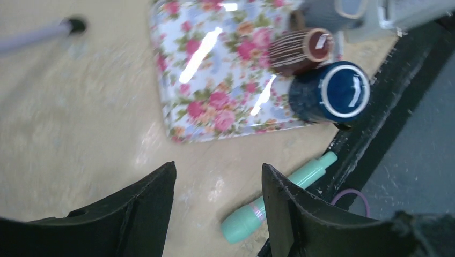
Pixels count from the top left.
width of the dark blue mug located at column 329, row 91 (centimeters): 7.9
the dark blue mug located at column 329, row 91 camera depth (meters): 0.301
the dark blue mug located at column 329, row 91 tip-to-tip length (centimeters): 11.5
